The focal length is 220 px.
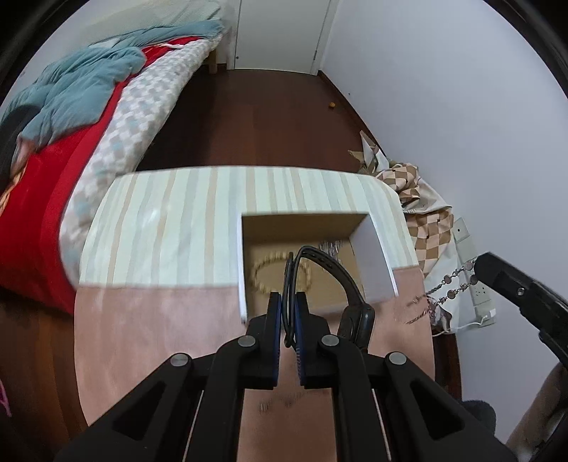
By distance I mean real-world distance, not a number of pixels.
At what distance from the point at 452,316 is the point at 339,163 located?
0.932 metres

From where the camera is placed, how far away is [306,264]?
0.995ft

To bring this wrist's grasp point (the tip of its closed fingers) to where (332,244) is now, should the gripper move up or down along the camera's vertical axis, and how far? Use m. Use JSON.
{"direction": "up", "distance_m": 0.030}

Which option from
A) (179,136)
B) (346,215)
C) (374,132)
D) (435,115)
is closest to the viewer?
(346,215)

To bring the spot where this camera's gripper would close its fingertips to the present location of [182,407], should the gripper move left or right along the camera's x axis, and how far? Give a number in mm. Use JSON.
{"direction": "left", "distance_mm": 33}

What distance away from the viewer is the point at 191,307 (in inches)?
9.91

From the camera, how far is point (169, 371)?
0.191 ft

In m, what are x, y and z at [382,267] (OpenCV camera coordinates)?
(0.123, 0.034, 0.259)

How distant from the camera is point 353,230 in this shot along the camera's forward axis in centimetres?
32.0

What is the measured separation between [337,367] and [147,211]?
350mm

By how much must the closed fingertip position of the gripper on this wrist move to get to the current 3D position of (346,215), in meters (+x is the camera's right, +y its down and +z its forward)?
(0.080, -0.068, 0.150)

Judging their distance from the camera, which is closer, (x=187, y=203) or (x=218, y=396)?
(x=218, y=396)

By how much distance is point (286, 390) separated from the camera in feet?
0.732

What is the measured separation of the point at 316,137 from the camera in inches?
47.15

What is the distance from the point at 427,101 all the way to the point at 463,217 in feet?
1.830

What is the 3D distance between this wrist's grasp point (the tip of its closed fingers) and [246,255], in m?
0.175

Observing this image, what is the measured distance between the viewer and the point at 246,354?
72mm

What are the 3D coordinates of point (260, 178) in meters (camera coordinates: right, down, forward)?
(-0.045, -0.110, 0.369)

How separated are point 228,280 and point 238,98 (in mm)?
1514

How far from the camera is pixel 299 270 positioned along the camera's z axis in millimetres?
299

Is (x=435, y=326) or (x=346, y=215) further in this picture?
(x=435, y=326)

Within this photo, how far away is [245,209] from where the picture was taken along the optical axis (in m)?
0.334

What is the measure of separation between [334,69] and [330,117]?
680mm

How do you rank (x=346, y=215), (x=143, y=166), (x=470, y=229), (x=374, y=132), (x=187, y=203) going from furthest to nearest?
1. (x=374, y=132)
2. (x=143, y=166)
3. (x=470, y=229)
4. (x=187, y=203)
5. (x=346, y=215)

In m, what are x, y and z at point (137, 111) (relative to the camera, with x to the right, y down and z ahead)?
(-0.398, -0.348, 0.406)

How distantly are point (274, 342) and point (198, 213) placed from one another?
27.9cm

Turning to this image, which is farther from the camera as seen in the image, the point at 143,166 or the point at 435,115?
the point at 143,166
